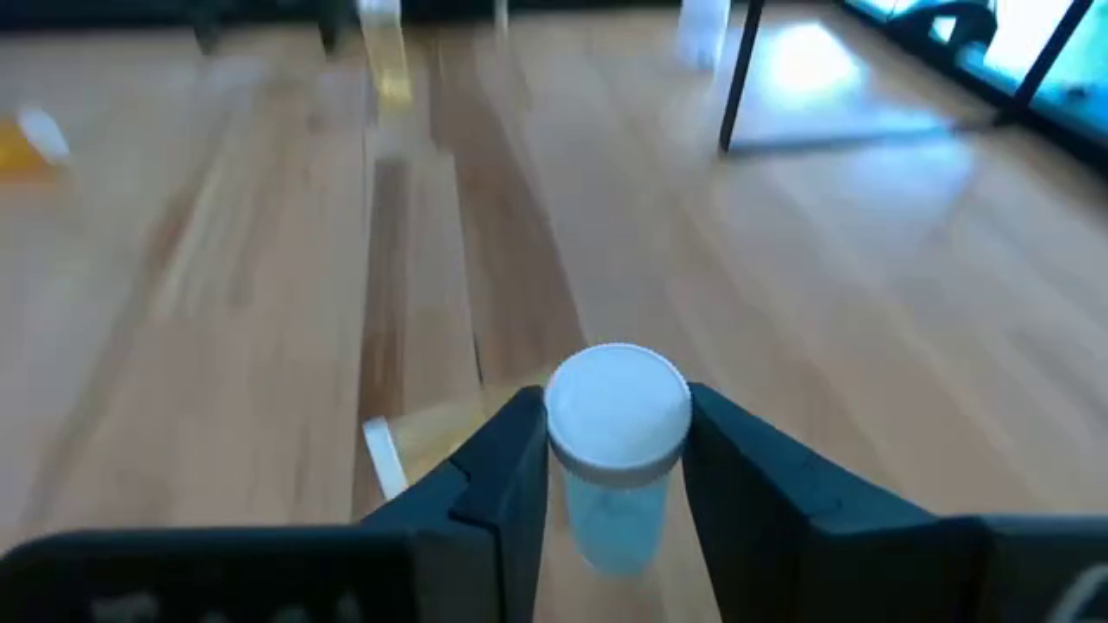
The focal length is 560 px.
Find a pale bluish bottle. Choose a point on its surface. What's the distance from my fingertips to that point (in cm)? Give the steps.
Where the fingertips would meet: at (620, 408), depth ≈ 10.9 cm
Pale bluish bottle: at (617, 390), depth ≈ 9.8 cm
Forward = object depth - fingertip depth = 9.8 - 10.9 = -1.1 cm
Right of the fingertips ≈ -0.2 cm
Down from the fingertips ≈ -0.5 cm
Total distance = sqrt(forward^2 + right^2 + down^2) = sqrt((-1.1)^2 + (-0.2)^2 + (-0.5)^2) = 1.2 cm
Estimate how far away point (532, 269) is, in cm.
25.2
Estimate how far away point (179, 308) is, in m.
0.23
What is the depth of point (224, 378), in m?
0.20
